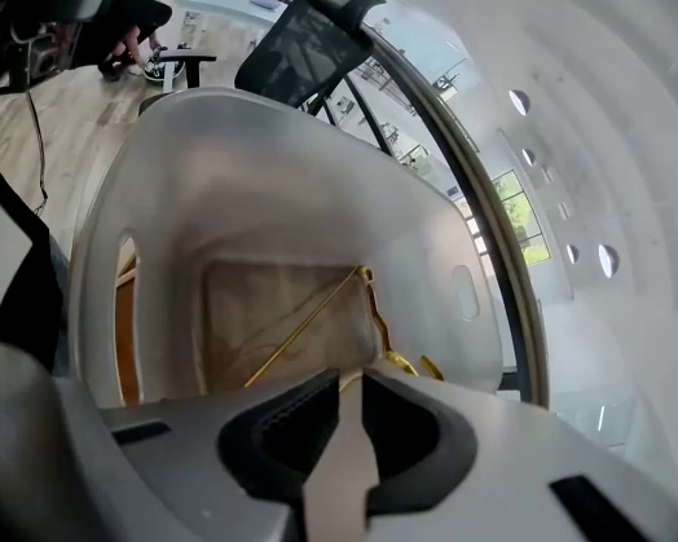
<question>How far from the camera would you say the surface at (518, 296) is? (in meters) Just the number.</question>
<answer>0.347</answer>
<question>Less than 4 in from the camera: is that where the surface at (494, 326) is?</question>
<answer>Nope.</answer>
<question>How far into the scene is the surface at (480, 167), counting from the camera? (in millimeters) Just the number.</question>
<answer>385</answer>
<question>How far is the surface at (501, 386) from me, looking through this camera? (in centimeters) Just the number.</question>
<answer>38.2</answer>
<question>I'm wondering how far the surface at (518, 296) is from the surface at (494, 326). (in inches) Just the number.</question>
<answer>8.7</answer>
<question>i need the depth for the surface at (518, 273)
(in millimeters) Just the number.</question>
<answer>348</answer>
